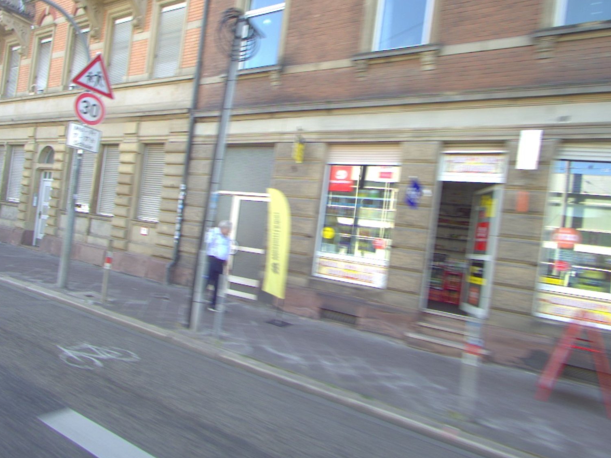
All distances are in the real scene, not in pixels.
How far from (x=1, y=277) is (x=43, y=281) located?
0.78 m

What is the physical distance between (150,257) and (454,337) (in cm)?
729

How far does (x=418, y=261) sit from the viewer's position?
6738 mm

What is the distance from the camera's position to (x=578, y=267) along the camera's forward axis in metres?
6.25

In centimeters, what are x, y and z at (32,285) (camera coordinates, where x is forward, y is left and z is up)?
(736, 520, -104)

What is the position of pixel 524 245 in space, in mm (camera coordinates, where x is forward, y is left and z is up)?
(6064, -3241, -241)

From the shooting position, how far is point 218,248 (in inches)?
281

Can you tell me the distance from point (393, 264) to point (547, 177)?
258 cm

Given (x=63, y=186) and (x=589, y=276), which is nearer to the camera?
(x=589, y=276)

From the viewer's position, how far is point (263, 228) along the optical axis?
8.60 meters

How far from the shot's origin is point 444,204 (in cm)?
1123

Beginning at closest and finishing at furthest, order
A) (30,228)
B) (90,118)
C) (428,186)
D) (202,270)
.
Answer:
(202,270), (428,186), (90,118), (30,228)

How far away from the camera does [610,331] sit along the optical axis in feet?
18.8

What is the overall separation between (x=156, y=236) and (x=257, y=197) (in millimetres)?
3157

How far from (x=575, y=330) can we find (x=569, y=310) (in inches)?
39.7

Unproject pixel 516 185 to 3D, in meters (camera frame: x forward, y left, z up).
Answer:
(6.21, -3.18, 0.63)

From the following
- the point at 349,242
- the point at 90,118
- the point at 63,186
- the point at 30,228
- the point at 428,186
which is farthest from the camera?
the point at 30,228

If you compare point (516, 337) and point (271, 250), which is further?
point (271, 250)

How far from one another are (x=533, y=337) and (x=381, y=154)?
3788mm

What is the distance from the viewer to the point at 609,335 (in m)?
5.55

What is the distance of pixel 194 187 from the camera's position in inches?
369

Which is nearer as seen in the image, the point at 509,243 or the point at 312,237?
the point at 509,243

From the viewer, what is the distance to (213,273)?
23.2ft
